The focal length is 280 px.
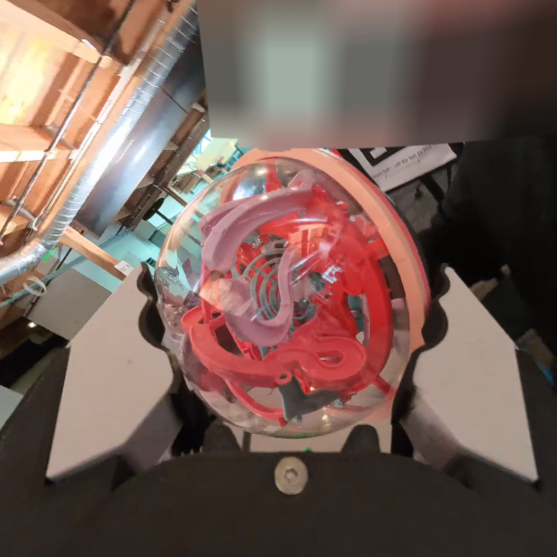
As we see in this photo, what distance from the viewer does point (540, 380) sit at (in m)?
0.066

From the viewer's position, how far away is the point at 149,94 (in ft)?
11.153

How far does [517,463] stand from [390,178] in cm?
76.2

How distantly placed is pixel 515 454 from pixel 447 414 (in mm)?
13

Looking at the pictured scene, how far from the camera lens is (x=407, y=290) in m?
0.113

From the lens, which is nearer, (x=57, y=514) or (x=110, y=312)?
(x=57, y=514)

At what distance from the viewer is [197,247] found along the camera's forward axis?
14.1 centimetres

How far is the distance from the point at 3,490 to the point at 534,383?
116 mm

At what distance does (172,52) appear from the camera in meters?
3.199

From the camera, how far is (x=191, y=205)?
142mm

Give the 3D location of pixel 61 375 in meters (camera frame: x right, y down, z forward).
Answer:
(-0.056, 0.025, 0.074)

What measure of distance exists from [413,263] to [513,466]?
0.074m

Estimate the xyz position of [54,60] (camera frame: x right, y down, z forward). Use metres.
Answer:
(-2.353, -2.300, 3.100)

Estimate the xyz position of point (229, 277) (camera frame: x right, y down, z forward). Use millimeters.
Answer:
(-24, 0, 135)

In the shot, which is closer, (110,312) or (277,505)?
(277,505)

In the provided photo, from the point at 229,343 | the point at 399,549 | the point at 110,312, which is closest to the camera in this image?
the point at 399,549

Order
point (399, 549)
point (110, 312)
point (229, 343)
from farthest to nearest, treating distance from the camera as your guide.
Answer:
point (229, 343) > point (110, 312) > point (399, 549)

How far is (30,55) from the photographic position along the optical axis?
2859mm

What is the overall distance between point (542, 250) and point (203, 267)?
415 mm

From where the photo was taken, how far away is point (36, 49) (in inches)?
112.34

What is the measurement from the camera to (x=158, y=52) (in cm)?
314.2

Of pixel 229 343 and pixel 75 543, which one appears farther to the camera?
pixel 229 343

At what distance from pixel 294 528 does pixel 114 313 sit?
8.3cm
